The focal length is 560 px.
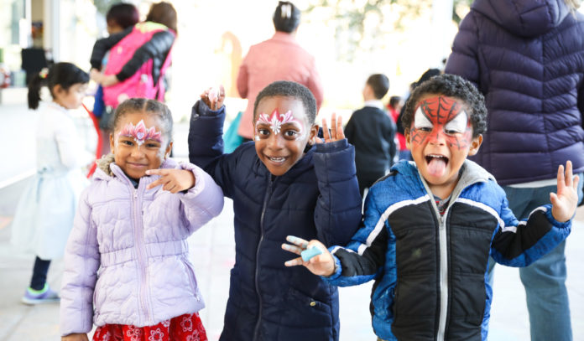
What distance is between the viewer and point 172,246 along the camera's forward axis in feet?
6.38

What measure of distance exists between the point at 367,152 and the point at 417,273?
352cm

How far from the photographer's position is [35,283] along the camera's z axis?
3.37 metres

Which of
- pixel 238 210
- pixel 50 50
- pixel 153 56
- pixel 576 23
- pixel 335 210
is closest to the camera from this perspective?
pixel 335 210

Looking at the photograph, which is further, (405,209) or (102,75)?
(102,75)

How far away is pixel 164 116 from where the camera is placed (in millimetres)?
2008

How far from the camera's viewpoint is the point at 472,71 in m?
2.32

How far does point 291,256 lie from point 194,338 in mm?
507

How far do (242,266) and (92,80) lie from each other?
280 centimetres

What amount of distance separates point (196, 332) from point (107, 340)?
301 millimetres

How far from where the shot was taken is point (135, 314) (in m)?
1.83

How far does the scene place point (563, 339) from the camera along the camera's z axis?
2320 millimetres

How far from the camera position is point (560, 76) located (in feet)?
7.38

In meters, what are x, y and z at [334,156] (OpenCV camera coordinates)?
(0.12, -0.04, 1.55)

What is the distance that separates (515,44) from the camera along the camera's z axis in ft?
7.37

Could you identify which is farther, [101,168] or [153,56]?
[153,56]

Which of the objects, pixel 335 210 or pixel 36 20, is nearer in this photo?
pixel 335 210

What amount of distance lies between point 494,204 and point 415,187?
24 centimetres

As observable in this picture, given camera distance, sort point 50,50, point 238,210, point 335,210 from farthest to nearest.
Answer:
point 50,50 > point 238,210 > point 335,210

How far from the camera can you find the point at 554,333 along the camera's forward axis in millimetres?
2318

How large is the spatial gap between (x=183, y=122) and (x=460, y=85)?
1078cm

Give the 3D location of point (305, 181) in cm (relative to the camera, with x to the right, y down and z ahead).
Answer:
(4, 3, 177)

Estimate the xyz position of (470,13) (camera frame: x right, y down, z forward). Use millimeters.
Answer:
(747, -657, 2357)
